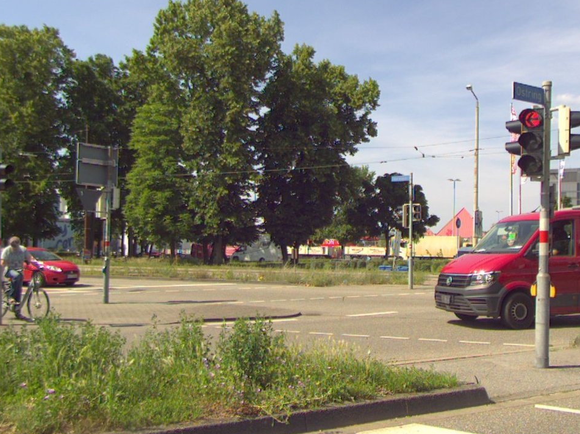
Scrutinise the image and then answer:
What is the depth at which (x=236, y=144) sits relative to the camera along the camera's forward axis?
1814 inches

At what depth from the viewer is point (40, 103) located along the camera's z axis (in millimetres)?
58682

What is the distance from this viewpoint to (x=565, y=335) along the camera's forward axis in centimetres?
922

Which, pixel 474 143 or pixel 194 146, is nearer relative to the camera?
pixel 474 143

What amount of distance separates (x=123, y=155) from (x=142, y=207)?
667 inches

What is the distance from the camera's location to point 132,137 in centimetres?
5293

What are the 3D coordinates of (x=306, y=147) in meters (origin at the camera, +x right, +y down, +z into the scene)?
(1.39, -5.44, 49.24)

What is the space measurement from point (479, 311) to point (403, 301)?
11.5ft

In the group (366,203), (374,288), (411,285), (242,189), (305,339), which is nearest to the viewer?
(305,339)

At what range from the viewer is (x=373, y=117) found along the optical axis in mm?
53760

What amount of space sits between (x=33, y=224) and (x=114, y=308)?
51.7m

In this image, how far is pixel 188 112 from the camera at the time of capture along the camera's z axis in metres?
46.1

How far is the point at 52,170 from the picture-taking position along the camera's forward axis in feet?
184

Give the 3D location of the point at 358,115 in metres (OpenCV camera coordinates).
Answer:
(6.06, -8.60, 53.08)

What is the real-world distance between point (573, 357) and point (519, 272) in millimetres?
3905

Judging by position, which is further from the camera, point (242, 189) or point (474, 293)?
point (242, 189)

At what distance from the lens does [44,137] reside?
195ft

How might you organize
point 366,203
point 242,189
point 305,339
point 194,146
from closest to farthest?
point 305,339 → point 242,189 → point 194,146 → point 366,203

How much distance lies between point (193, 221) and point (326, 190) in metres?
13.4

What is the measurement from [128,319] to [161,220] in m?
36.6

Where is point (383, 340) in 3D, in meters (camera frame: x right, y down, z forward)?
(1.46, 1.86, 9.35)

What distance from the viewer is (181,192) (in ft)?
165

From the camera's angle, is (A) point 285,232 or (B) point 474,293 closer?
(B) point 474,293
